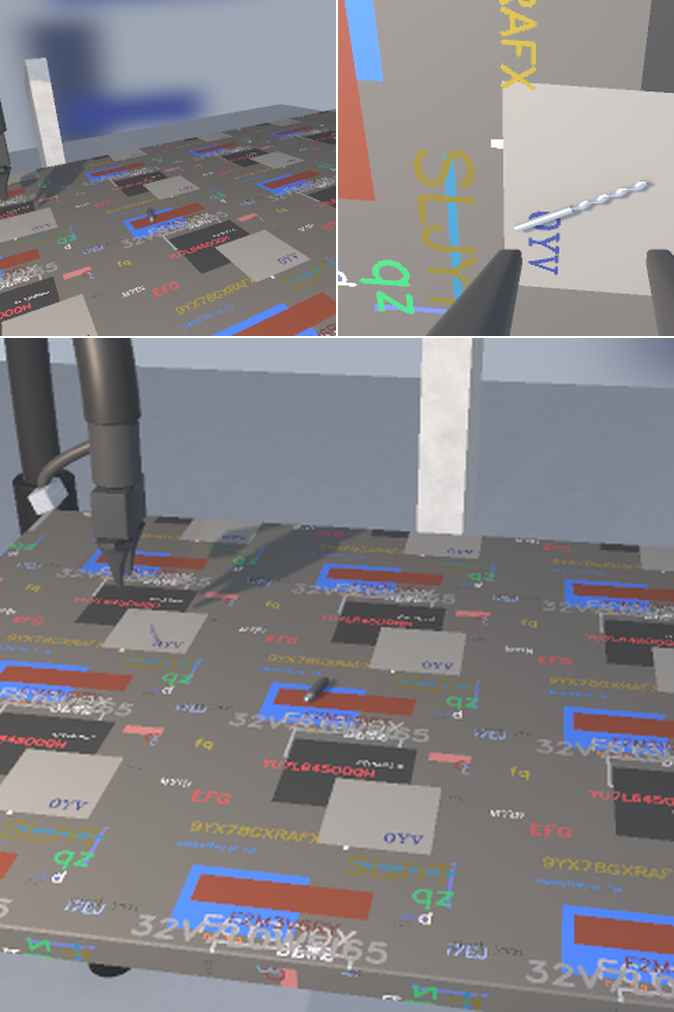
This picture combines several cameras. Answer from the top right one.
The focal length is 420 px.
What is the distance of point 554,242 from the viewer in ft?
0.613

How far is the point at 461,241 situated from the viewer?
0.196 meters

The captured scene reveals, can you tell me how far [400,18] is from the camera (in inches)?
6.07

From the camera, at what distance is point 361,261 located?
213 mm

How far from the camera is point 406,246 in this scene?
204 millimetres
